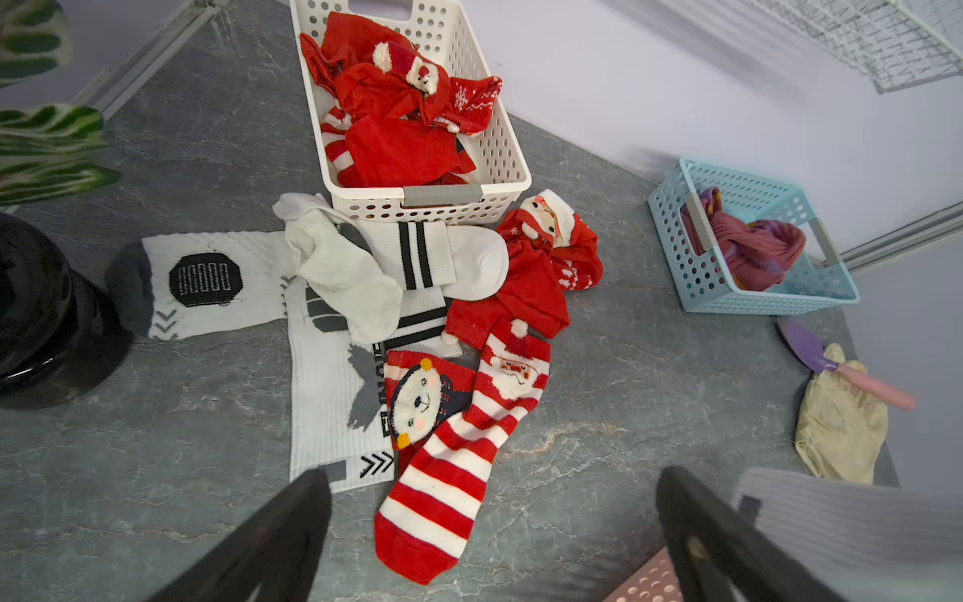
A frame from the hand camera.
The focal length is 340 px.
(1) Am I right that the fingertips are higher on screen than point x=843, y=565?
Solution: yes
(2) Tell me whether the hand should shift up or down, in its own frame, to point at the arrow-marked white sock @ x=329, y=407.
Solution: down
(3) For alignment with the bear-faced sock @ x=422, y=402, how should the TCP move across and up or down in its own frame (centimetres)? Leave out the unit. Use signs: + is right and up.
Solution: (-5.7, -12.8)
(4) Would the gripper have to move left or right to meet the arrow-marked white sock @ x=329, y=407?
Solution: left
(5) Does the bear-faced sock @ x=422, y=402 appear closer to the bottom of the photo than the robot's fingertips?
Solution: no
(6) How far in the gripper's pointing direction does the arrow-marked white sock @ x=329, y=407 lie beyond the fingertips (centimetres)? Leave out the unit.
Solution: 16.1
